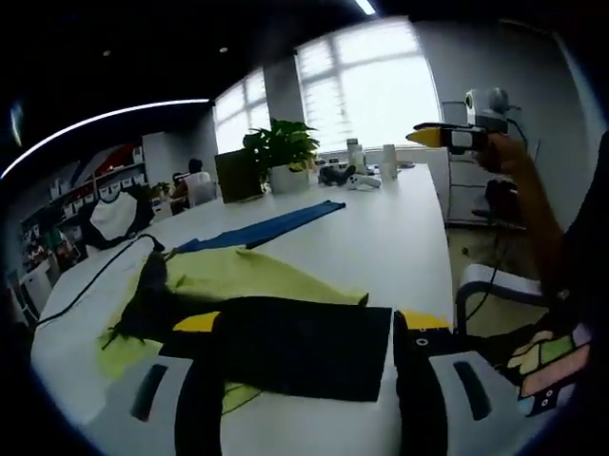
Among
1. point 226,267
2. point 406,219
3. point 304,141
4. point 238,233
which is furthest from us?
point 304,141

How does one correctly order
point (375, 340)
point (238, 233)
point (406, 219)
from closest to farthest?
point (375, 340)
point (406, 219)
point (238, 233)

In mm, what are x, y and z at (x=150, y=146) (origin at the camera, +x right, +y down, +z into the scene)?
(-3966, -1944, 3451)

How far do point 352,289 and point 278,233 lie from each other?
23.6cm

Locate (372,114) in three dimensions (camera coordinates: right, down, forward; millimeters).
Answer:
(725, -1322, 2040)

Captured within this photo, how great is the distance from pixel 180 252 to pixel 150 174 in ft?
16.136

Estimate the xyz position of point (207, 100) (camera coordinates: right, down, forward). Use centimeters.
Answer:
(-213.1, -257.8, 310.9)

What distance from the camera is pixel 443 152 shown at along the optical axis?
1.707 m

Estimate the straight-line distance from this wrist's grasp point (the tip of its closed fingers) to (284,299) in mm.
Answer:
80

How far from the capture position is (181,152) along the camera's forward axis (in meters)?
4.279

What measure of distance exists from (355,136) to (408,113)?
73.9 cm

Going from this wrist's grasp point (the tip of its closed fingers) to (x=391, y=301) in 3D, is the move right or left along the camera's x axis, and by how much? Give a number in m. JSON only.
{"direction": "right", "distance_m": 0.084}

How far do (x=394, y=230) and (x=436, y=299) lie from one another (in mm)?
192

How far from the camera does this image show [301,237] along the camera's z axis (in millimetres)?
385

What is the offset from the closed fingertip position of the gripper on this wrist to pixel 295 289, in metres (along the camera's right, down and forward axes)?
(-0.016, 0.023, 0.097)

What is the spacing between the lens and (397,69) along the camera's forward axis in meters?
1.611

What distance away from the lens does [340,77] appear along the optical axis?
2.027 meters

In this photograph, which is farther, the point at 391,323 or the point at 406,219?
the point at 406,219

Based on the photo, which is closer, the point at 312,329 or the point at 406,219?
the point at 312,329

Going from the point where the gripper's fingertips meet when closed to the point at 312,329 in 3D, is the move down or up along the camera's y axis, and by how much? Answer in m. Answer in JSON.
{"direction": "down", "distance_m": 0.039}

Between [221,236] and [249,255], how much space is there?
180mm

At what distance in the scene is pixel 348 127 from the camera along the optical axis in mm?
2274

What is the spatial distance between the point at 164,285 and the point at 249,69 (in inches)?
148.53

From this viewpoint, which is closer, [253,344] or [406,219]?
[253,344]

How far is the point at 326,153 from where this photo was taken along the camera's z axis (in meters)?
2.542

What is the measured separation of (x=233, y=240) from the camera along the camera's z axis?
1.314 ft

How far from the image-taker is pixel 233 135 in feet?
11.311
